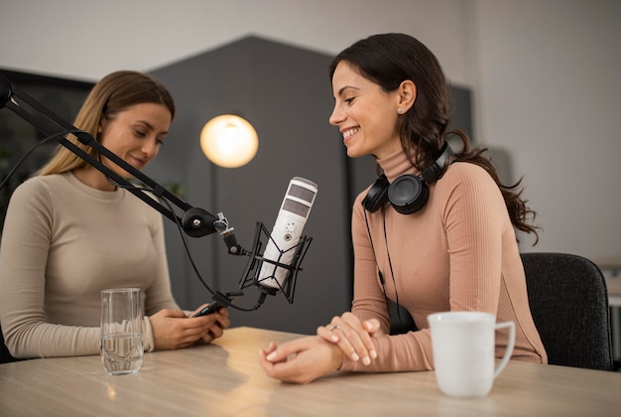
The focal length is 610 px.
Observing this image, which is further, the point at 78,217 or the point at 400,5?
the point at 400,5

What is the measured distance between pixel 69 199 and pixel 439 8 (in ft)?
16.0

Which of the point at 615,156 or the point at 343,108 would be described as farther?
the point at 615,156

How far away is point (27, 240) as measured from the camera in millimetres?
1560

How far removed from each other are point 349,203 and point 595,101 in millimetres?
2546

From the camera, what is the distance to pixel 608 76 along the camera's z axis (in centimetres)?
503

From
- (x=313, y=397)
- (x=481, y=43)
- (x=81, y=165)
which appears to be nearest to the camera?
(x=313, y=397)

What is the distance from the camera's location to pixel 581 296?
1.49 meters

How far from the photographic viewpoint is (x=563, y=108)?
527cm

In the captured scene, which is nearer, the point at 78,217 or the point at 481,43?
the point at 78,217

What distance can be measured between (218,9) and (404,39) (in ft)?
10.6

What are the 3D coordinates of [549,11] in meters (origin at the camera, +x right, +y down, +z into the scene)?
(2.11, -1.74, 5.41)

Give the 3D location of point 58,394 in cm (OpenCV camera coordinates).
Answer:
(-43, 32, 104)

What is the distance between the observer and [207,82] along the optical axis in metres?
3.61

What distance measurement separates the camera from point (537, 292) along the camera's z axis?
62.1 inches

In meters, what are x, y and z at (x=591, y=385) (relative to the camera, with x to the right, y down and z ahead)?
(0.44, 0.27, 0.95)

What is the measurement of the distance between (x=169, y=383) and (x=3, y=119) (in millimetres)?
2837

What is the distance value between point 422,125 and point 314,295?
235 cm

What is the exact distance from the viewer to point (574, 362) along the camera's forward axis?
147 centimetres

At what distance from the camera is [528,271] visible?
162cm

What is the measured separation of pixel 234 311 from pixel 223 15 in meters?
2.24

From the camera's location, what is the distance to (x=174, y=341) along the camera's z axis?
143cm

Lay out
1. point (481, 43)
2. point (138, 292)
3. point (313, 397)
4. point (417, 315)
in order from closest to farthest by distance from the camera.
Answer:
point (313, 397), point (138, 292), point (417, 315), point (481, 43)
